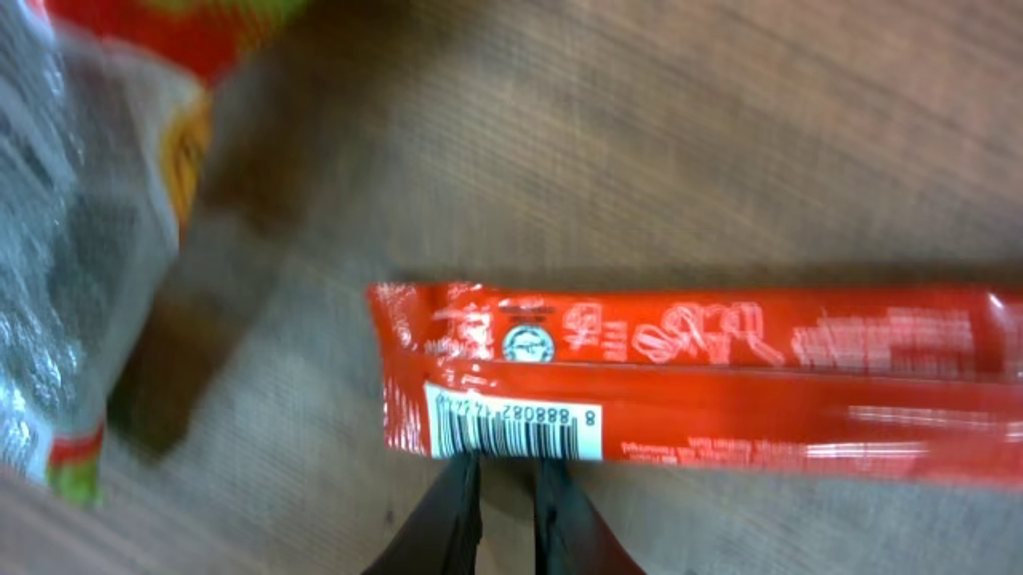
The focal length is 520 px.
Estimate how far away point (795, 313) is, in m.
0.07
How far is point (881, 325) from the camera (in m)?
0.07
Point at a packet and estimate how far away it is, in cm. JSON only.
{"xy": [847, 382], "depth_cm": 7.4}
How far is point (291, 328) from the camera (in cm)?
10.2
